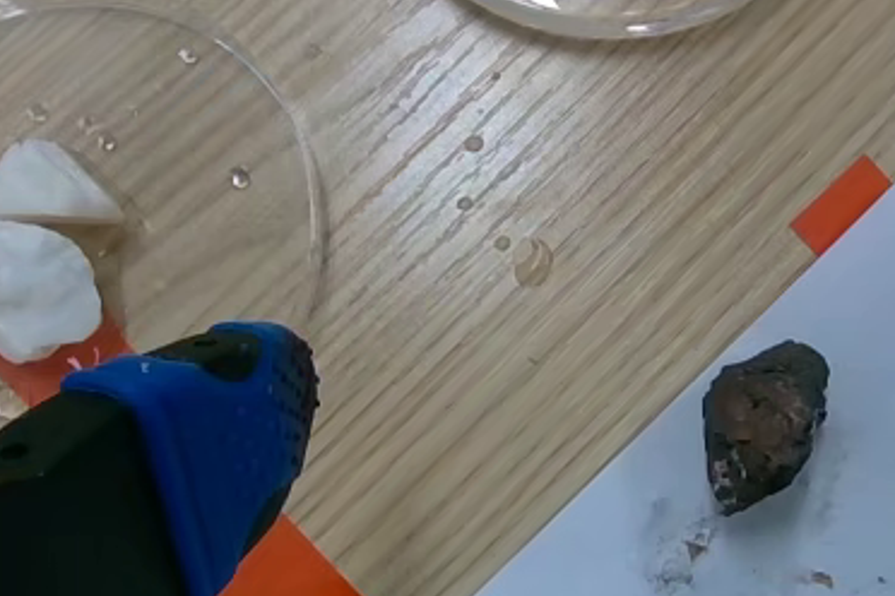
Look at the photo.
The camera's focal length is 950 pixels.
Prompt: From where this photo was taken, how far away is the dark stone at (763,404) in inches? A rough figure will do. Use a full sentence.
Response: Seen from the camera, the dark stone at (763,404) lies at a depth of 6 in.

